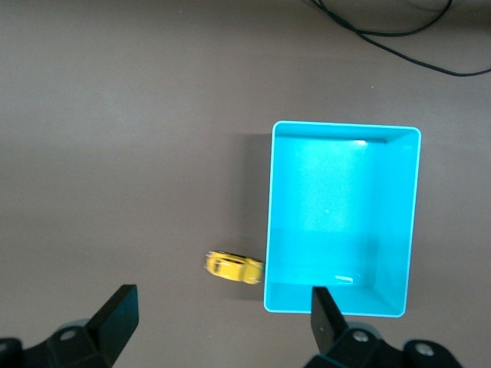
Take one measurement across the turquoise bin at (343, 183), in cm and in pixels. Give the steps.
Physical size: about 25.2 cm
Opposite edges: (269, 215), (413, 223)
Size in the image = sqrt((413 - 269)^2 + (223 - 215)^2) = 144 px
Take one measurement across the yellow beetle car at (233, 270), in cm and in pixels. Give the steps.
Physical size: about 4.9 cm
Opposite edges: (231, 280), (237, 254)
Size in the image = sqrt((237 - 231)^2 + (280 - 254)^2) = 27 px
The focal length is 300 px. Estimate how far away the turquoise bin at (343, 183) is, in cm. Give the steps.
Distance = focal length * physical size / size in the image = 300 * 25.2 / 144 = 52.5 cm
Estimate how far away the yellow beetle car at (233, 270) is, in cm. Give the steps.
Distance = focal length * physical size / size in the image = 300 * 4.9 / 27 = 54.4 cm
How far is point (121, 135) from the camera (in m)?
0.582
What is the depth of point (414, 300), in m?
0.599
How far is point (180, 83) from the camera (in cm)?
57.3
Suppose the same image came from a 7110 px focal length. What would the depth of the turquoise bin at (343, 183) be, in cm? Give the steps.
Distance = focal length * physical size / size in the image = 7110 * 25.2 / 144 = 1244.2 cm
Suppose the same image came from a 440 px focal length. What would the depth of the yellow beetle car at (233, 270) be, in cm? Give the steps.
Distance = focal length * physical size / size in the image = 440 * 4.9 / 27 = 79.9 cm
